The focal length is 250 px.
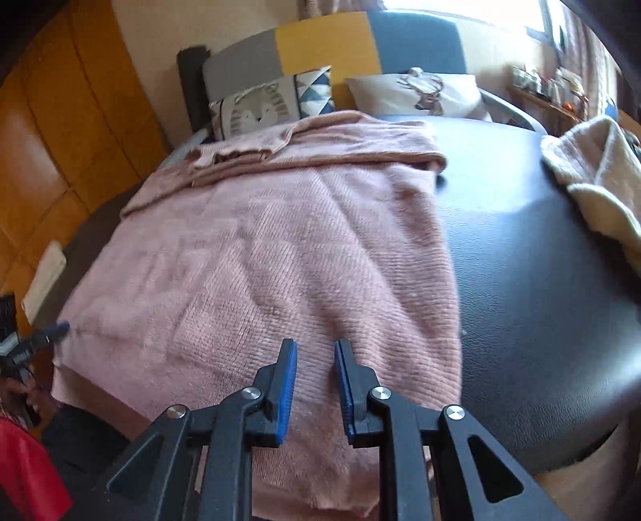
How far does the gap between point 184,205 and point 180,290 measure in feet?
0.556

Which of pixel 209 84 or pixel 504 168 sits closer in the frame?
pixel 504 168

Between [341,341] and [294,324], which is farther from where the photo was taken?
[294,324]

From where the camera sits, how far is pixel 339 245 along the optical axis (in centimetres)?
18.0

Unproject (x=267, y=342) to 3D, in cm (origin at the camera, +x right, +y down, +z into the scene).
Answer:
(-2.9, 3.7, 14.4)

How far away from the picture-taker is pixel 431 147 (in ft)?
0.761

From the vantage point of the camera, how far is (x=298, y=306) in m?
0.154

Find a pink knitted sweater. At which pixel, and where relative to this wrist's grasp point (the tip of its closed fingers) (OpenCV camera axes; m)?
(281, 241), offset (-0.029, -0.069, 0.068)

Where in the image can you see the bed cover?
(541, 281)

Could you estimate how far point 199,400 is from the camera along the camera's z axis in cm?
12.9

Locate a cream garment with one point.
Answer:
(601, 180)

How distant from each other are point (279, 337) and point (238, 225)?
0.428 feet

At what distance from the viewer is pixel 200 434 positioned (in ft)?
0.206

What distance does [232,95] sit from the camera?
0.743m

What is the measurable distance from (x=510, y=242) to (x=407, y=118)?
0.352 meters

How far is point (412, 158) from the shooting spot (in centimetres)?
23.6

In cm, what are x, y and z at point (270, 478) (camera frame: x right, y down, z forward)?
(-2.3, 10.2, 9.6)

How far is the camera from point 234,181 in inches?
11.61

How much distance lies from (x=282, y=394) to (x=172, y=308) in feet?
0.482

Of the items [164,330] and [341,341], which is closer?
[341,341]
